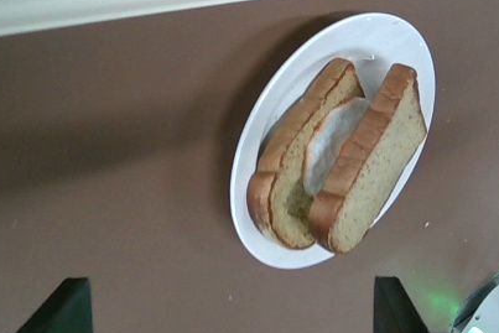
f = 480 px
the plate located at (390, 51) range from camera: 39 cm
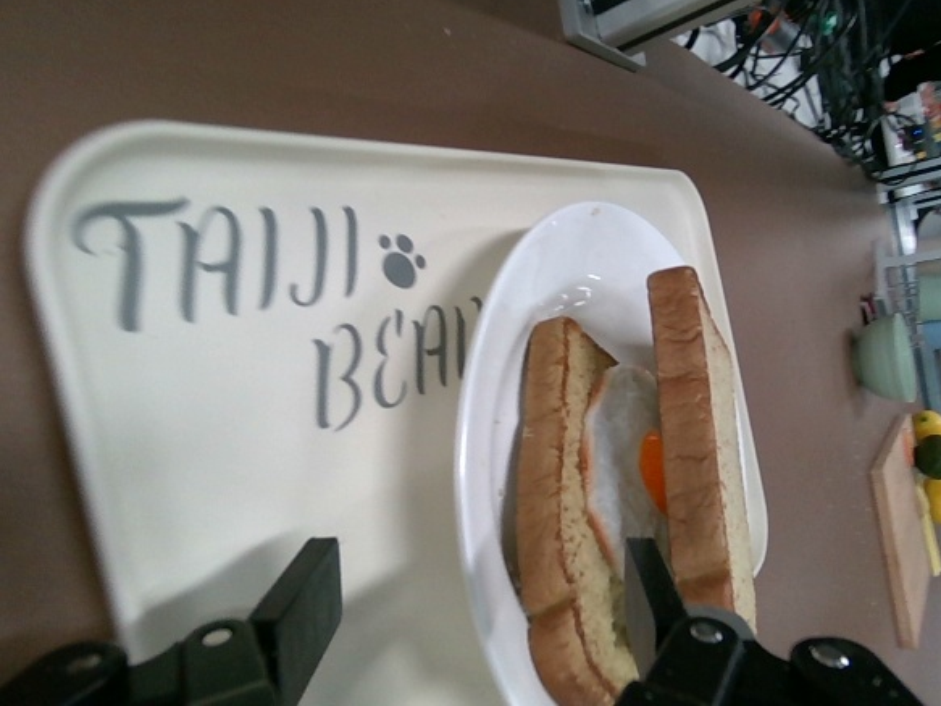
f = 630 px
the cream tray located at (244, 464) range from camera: 16 cm
